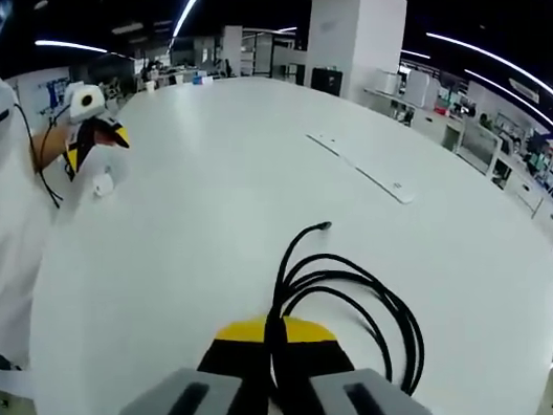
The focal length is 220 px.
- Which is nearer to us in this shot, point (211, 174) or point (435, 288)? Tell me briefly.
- Point (435, 288).
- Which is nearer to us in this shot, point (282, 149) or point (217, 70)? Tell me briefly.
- Point (282, 149).
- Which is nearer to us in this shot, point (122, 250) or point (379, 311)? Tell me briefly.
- Point (379, 311).
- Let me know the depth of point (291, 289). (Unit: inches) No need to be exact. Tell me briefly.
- Looks like 8 in.
